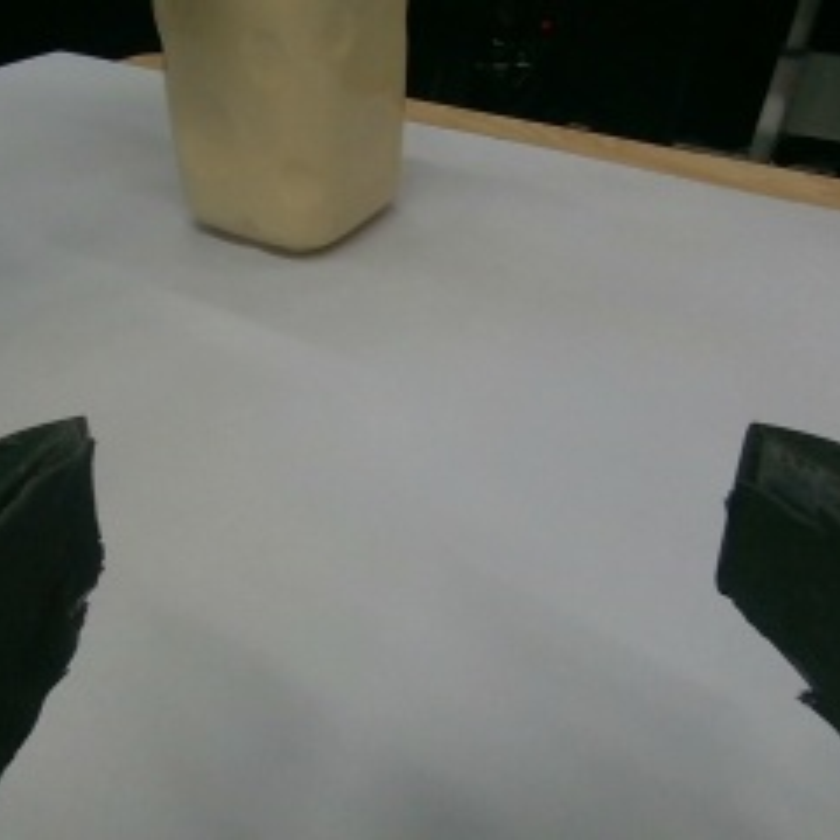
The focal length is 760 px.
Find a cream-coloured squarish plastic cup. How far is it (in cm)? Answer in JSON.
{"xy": [285, 64], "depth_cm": 27.5}
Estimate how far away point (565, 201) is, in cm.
37.1
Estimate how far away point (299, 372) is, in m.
0.266
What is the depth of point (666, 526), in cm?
20.6
